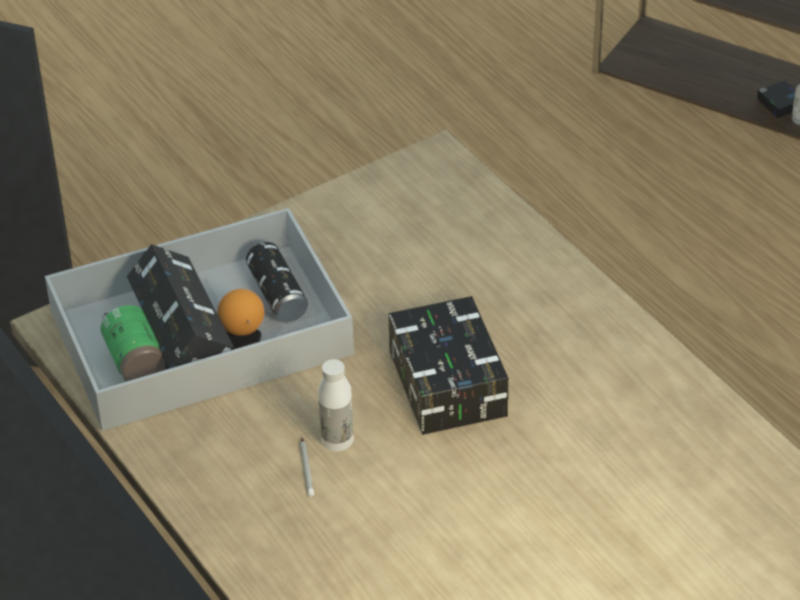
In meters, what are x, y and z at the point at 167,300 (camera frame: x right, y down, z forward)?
(-0.332, 0.001, 3.099)

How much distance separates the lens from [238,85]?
500.2 cm

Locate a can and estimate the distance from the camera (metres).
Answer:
(276, 282), 3.182 metres

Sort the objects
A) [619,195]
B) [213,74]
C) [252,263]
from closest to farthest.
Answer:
[252,263] → [619,195] → [213,74]

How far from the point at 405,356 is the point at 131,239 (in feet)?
5.58

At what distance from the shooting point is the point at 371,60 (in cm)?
506.3

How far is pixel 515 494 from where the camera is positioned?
294.6 centimetres

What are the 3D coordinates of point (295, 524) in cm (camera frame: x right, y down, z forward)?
(-14.0, 30.1, 291.4)

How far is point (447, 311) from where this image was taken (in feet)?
10.16

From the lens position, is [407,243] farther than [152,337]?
Yes

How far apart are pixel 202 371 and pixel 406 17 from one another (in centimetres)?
229.2

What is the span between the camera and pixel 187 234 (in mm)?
4629

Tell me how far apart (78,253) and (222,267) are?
4.497 feet

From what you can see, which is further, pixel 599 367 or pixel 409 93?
pixel 409 93

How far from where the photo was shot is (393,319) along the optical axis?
308.5 cm

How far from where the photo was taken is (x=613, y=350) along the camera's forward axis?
3144 millimetres

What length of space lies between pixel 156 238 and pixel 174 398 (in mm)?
1596

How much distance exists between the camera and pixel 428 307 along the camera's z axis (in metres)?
3.10
